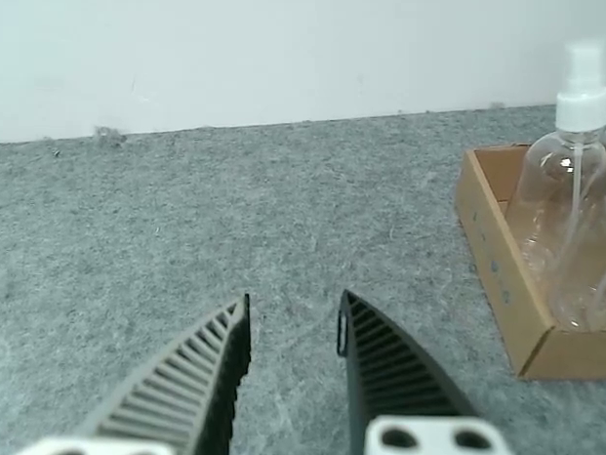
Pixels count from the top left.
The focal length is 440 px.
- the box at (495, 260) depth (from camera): 26.7 cm
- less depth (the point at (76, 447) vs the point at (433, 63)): The point at (76, 447)
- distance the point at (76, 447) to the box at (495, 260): 24.8 cm
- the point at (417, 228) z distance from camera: 32.4 cm
